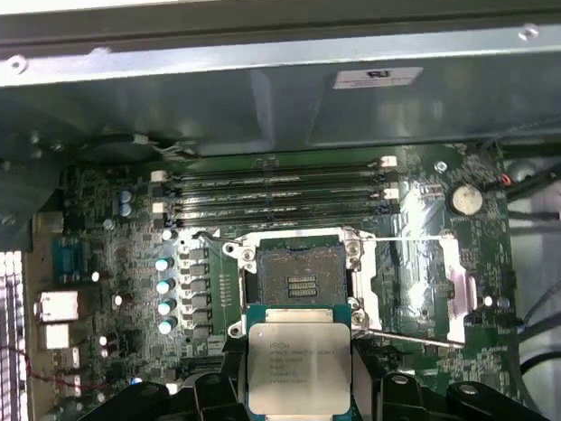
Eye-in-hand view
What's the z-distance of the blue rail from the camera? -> I can't answer that: there isn't a blue rail in the photo.
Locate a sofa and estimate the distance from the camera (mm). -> I can't spot any sofa.
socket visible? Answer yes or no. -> yes
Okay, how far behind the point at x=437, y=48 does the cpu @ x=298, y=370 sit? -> 47 millimetres
